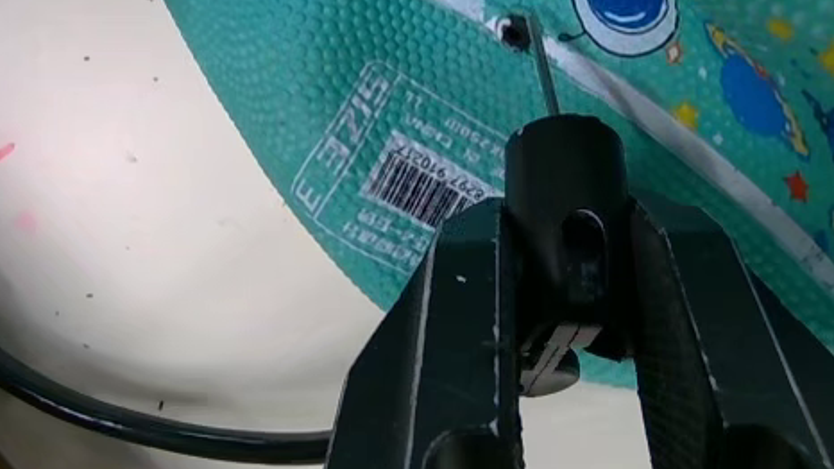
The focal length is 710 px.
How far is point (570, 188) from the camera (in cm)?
9.2
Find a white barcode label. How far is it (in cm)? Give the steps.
Position in the image: (419, 185)
Endpoints: (413, 217), (445, 159)
Size in pixels = sqrt((445 - 413)**2 + (217 - 159)**2) = 66 px
Actual size ~ 1.3 cm
Distance = focal length * actual size / size in pixels = 710 * 1.3 / 66 = 14.0 cm
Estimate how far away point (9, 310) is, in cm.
19.7
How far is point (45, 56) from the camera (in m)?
0.217
